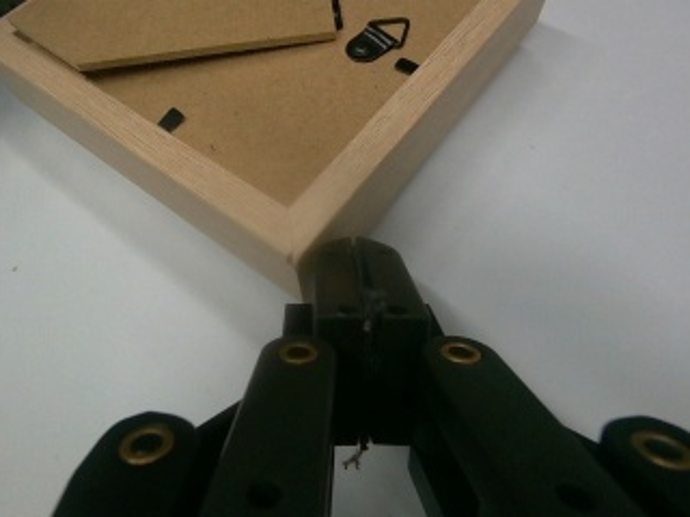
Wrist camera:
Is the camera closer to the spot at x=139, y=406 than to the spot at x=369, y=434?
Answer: No.
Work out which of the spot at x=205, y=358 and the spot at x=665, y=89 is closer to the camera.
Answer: The spot at x=205, y=358.
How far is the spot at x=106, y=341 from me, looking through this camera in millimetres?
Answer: Roughly 117 mm.
